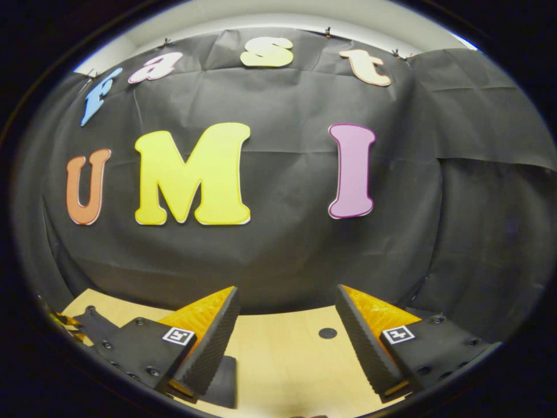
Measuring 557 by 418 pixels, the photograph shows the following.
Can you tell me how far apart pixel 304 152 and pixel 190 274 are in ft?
1.706

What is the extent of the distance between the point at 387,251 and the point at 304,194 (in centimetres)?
40.3

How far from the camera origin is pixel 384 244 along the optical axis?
0.573 m

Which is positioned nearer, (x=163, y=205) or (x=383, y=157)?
(x=163, y=205)

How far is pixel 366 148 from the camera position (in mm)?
493

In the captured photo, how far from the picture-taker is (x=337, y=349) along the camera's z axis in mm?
338

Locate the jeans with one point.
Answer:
(226, 381)

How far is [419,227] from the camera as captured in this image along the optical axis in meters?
0.569

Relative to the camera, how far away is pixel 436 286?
539 mm

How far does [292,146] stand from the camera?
1.584 ft

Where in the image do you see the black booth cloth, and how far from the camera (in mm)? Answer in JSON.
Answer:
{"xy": [286, 244], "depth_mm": 503}

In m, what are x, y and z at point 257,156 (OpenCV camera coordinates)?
(-0.056, -0.157, 0.470)

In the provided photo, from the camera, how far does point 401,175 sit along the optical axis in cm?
54.5

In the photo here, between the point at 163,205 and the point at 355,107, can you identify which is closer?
the point at 163,205

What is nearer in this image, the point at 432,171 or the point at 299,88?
the point at 299,88

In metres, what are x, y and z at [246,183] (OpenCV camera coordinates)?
(-0.082, -0.074, 0.472)

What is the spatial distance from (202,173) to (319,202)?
0.326m

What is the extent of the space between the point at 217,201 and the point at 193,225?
10.2 centimetres

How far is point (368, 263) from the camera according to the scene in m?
0.575
